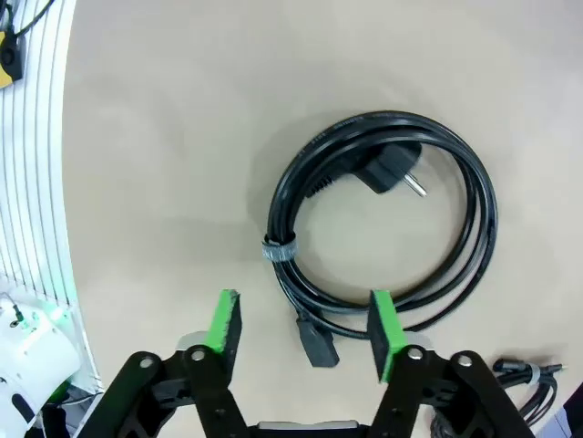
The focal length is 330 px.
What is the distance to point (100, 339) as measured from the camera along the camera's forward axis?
27.5 cm

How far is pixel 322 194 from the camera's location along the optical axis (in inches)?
7.85

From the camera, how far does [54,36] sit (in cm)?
29.3

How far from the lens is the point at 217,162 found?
0.20 metres

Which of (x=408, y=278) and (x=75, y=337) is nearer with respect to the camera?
(x=408, y=278)

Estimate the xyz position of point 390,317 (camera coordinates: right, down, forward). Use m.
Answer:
(0.037, 0.035, 0.118)

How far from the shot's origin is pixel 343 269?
0.22 meters

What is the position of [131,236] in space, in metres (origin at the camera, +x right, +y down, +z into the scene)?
(-0.120, 0.008, 0.224)

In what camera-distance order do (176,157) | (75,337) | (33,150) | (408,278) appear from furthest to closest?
(75,337) > (33,150) > (408,278) > (176,157)

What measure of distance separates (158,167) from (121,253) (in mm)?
80

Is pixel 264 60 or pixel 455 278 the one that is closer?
pixel 264 60

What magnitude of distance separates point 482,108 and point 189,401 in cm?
21.1

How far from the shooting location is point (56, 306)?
452 millimetres

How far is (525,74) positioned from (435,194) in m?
0.10

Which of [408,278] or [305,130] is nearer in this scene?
[305,130]

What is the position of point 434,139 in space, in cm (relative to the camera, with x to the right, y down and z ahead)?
(7.3, -4.5, 15.5)

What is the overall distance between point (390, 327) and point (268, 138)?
0.13 meters

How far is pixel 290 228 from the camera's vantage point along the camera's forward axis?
7.32 inches

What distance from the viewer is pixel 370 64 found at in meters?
0.17

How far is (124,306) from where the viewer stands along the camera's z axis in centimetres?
25.2

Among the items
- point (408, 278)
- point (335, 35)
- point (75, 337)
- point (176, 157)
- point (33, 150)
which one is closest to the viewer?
point (335, 35)

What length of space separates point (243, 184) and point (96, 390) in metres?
0.63

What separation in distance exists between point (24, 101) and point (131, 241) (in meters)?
0.34
